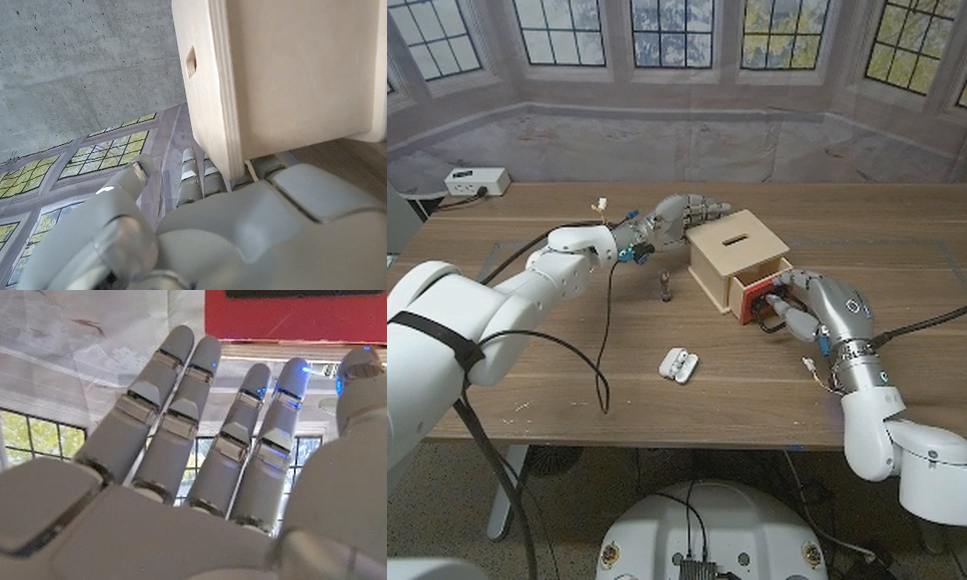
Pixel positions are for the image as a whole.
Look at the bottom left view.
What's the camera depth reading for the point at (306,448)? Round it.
Approximately 69 centimetres

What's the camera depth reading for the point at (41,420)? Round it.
Approximately 64 centimetres

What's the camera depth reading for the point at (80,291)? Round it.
Approximately 58 centimetres

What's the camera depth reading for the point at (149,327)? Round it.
Approximately 61 centimetres

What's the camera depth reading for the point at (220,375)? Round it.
Approximately 64 centimetres

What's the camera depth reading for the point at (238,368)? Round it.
Approximately 64 centimetres

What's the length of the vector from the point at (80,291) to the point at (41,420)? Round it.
Approximately 24 centimetres

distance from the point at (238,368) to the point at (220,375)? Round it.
Approximately 4 centimetres

